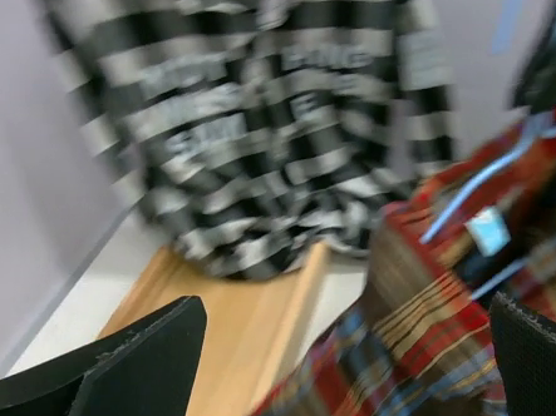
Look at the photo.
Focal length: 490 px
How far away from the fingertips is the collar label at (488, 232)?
17.6 cm

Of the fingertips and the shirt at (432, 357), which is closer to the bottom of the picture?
The shirt at (432, 357)

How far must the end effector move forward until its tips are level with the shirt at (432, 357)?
3.8 cm

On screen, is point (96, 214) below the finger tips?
No

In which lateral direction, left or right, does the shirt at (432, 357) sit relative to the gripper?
Right

